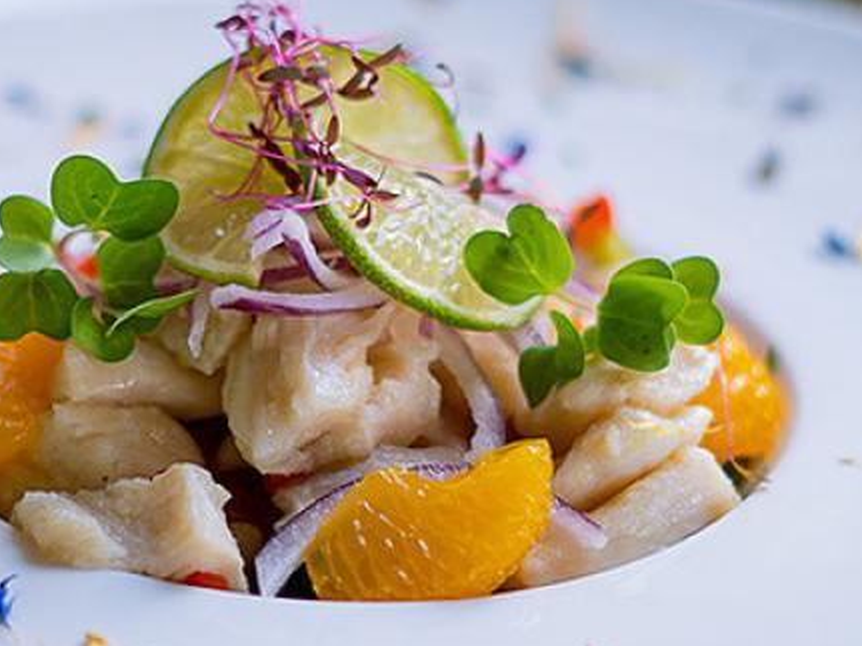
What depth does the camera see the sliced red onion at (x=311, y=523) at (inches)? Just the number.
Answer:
20.5
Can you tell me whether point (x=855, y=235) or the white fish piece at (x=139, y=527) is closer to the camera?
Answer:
white fish piece at (x=139, y=527)
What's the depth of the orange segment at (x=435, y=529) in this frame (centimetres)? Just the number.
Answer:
50.7
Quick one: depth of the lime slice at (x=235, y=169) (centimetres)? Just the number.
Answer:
54.8
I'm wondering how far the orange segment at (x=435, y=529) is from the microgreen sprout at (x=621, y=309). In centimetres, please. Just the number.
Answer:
5.0
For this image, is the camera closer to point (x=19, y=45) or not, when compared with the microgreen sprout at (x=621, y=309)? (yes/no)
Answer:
No.
